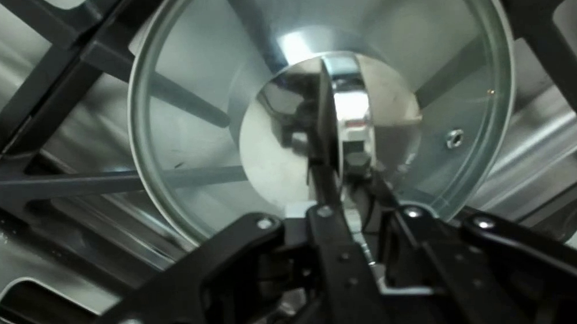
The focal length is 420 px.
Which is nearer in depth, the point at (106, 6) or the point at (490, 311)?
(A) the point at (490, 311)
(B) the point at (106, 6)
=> A
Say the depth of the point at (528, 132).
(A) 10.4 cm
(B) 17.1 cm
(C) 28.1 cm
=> C
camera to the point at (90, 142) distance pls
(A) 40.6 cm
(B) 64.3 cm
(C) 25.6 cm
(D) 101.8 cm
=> C
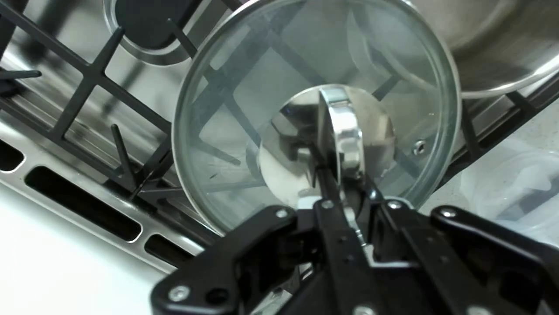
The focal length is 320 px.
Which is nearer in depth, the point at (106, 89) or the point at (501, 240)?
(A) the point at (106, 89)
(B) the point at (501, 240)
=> B
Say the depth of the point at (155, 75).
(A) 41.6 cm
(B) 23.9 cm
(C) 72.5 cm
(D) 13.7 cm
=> A
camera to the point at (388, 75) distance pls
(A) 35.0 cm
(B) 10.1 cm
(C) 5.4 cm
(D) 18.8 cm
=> D
